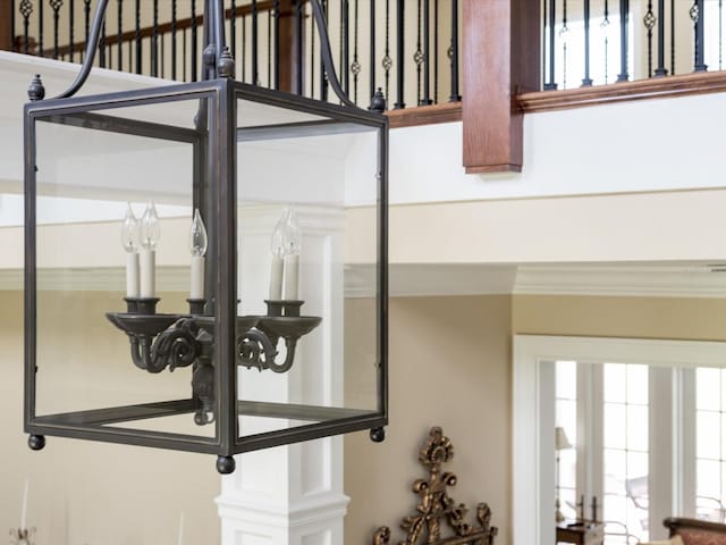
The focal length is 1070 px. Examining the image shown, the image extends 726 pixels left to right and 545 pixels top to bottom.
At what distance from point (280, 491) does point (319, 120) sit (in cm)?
240

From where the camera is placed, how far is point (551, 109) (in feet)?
10.0

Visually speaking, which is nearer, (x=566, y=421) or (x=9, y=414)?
(x=9, y=414)

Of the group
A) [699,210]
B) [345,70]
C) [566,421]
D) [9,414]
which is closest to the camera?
[699,210]

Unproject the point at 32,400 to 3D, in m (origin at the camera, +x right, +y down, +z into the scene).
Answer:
(-0.50, 0.19, 1.63)

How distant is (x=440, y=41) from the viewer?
7285 millimetres

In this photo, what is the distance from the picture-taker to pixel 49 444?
526cm

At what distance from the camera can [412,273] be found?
14.6 ft

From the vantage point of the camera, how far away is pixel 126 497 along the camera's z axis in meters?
4.95

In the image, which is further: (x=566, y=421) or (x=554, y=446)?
(x=566, y=421)

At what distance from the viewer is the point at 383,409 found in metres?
1.75

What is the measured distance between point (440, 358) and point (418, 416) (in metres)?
0.29

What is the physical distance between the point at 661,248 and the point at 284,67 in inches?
84.4

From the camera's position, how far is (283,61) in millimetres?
4637

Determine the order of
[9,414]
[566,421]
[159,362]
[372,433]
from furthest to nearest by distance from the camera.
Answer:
[566,421] > [9,414] > [372,433] > [159,362]

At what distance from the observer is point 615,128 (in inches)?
116

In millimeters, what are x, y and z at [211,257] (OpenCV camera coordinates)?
(-204, -21, 1438)

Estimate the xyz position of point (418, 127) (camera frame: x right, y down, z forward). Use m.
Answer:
(0.17, -0.45, 3.35)

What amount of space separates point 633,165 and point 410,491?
221 centimetres

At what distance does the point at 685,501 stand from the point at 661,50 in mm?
5768

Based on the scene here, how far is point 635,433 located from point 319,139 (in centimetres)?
744

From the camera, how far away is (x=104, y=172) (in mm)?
1541

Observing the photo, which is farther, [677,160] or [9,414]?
[9,414]
